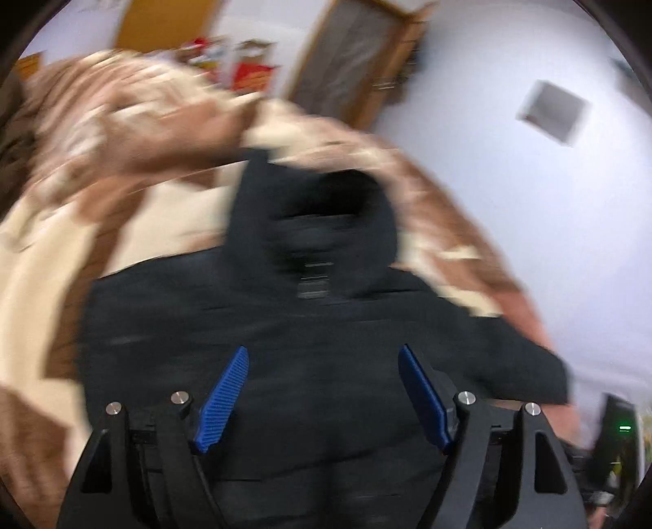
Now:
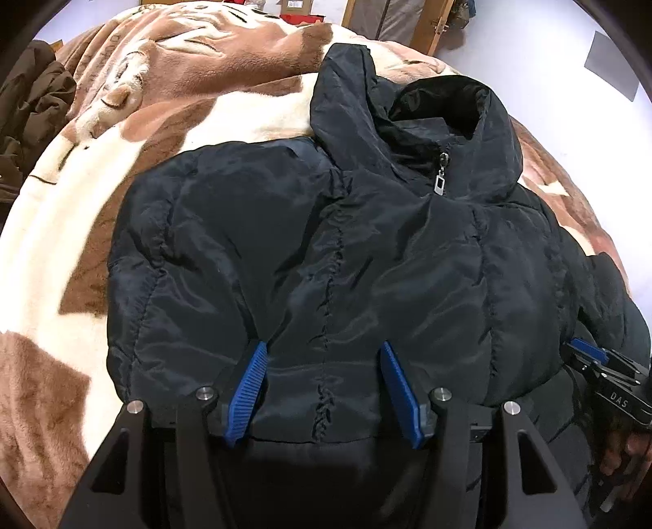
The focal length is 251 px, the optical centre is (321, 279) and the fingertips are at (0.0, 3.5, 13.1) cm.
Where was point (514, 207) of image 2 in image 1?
[385, 297]
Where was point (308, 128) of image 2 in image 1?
[223, 229]
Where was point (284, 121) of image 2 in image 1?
[204, 221]
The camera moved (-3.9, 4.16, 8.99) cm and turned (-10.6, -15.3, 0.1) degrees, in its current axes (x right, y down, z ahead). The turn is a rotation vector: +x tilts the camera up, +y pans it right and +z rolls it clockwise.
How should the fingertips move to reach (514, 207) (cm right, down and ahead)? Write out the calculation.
Match in image 1: (385, 297)
Lens distortion: too large to triangulate
Depth ≈ 19.5 cm
Right of the camera ≈ 20.0 cm
Down from the camera ≈ -7.5 cm
From the fingertips = (right, down, depth) − fingertips = (20.0, -7.5, 19.5) − (0.0, 3.5, 13.1) = (20.0, -11.0, 6.4) cm
Between the fingers? no
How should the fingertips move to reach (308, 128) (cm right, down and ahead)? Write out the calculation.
Match in image 1: (223, 229)
Lens distortion: too large to triangulate
Depth ≈ 26.1 cm
Right of the camera ≈ -1.6 cm
Down from the camera ≈ -18.1 cm
From the fingertips = (right, down, depth) − fingertips = (-1.6, -18.1, 26.1) − (0.0, 3.5, 13.1) = (-1.6, -21.6, 13.0) cm
Between the fingers? no
